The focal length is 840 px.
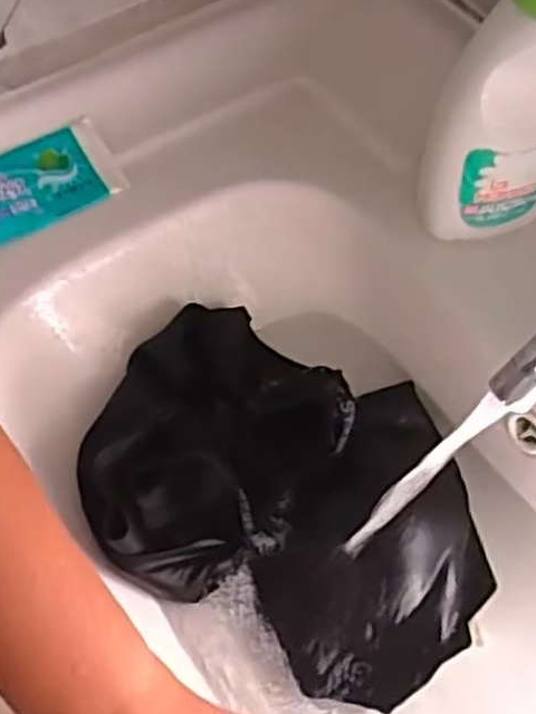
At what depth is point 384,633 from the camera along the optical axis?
46.8 centimetres

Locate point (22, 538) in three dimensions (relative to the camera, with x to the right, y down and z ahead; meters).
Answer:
(-0.091, 0.067, 0.306)

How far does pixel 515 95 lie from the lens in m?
0.441

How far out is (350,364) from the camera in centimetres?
59.5

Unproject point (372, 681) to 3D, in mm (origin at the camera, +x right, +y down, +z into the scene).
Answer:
(58, 180, 463)

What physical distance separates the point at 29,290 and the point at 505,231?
0.296m

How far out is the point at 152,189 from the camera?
55.2cm

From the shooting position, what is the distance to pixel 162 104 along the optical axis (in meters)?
0.577

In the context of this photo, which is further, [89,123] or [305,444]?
[89,123]

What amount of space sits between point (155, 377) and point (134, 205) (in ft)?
0.371

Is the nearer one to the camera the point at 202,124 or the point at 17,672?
the point at 17,672

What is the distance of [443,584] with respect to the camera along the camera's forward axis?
0.486 metres

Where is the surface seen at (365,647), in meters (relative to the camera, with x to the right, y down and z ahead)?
(0.054, 0.163, 0.468)

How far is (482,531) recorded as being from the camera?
50.4 centimetres

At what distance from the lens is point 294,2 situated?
607 mm

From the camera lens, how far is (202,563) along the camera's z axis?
1.556ft

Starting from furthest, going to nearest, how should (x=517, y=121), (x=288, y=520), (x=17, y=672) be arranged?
(x=288, y=520), (x=517, y=121), (x=17, y=672)

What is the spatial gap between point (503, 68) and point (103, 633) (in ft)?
1.066

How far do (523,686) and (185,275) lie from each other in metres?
0.320

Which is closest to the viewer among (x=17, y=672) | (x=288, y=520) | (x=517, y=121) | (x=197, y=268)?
(x=17, y=672)

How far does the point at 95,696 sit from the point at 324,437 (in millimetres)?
232

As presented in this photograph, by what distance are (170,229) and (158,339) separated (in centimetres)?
7.1

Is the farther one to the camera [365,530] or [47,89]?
[47,89]
